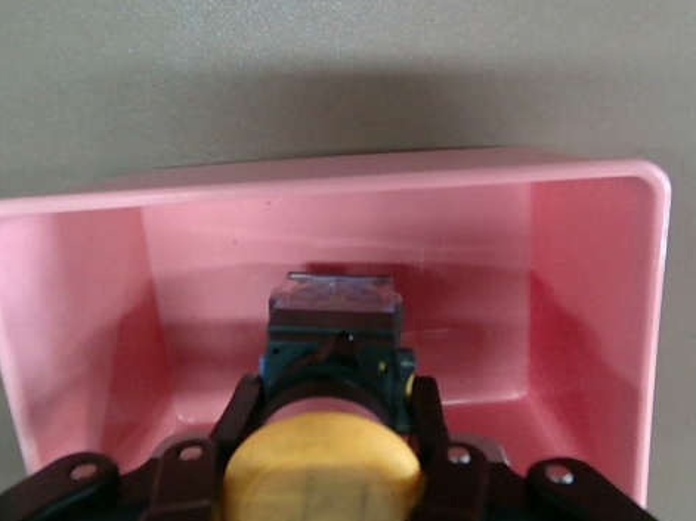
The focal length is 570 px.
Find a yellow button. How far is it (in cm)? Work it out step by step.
Position in the image: (322, 481)
Edges: (223, 483), (418, 483)
Size in pixels = 418 - 223 = 195 px
True size ≈ 3.6 cm
Distance from the camera = focal length · true size / size in pixels = 570 · 3.6 / 195 = 10.5 cm
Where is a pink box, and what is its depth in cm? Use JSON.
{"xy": [126, 288], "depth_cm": 17.1}
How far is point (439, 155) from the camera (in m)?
0.170
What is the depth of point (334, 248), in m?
0.193
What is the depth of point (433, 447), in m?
0.120
